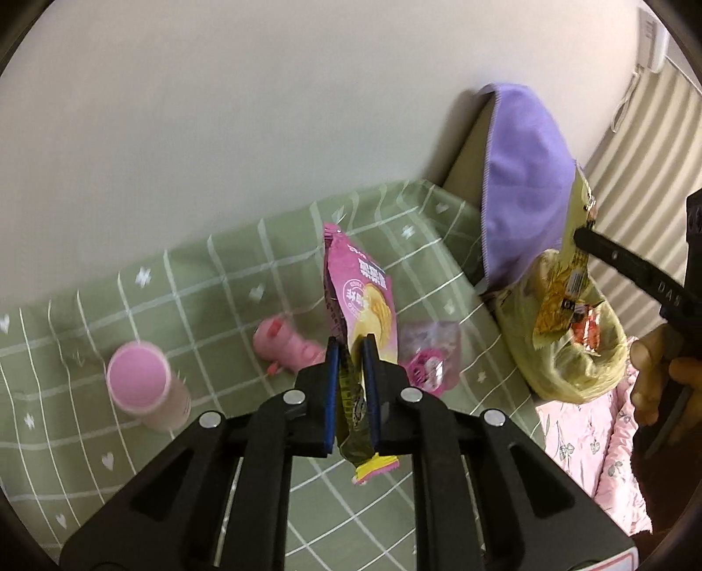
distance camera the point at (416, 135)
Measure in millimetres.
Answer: 263 millimetres.
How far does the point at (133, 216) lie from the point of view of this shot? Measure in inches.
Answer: The point at (133, 216) sits about 6 inches away.
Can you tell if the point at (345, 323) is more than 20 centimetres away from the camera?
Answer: no
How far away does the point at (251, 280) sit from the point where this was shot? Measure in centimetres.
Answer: That's 23 centimetres.
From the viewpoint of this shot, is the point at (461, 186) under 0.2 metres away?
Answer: no
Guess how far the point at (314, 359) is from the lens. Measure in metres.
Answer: Its depth is about 0.22 metres.
